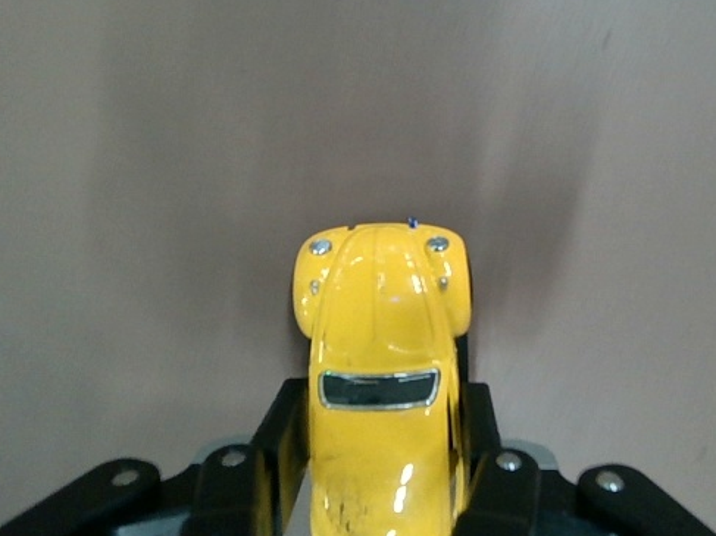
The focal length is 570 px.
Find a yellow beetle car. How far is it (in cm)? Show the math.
Pixel: (382, 300)
Edges: (309, 395), (459, 386)
Span in the image = √((459 − 309)² + (395 − 386)²) = 150 px
Actual span ≈ 3.6 cm
Depth = focal length × actual span / span in the image = 570 × 3.6 / 150 = 13.7 cm
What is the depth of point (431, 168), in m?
0.160
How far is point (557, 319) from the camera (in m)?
0.165
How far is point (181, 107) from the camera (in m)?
0.159
